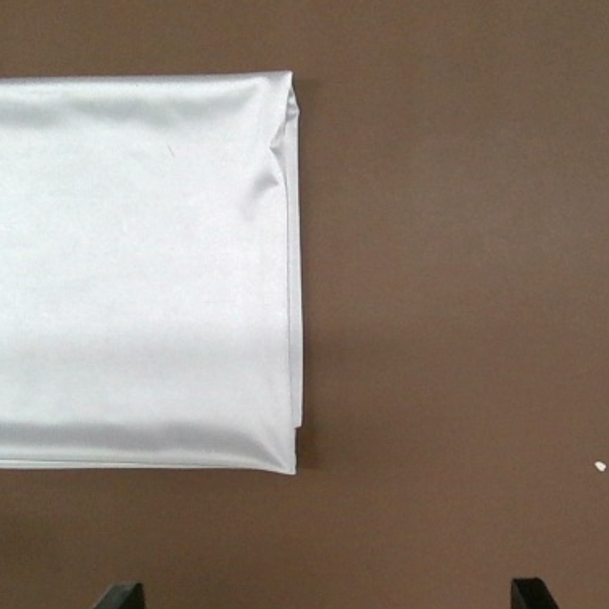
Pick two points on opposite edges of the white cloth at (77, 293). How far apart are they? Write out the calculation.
Actual size: about 34.5 cm
Edge pixels: (77, 79), (77, 465)
Size in the image = 465 - 79 = 386 px
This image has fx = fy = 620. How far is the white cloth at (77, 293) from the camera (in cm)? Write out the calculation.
Depth = focal length * actual size / size in the image = 620 * 34.5 / 386 = 55.4 cm
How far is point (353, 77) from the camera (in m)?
0.53
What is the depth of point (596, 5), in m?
0.51
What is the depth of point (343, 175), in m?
0.54
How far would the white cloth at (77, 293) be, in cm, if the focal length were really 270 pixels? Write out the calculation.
Depth = focal length * actual size / size in the image = 270 * 34.5 / 386 = 24.1 cm
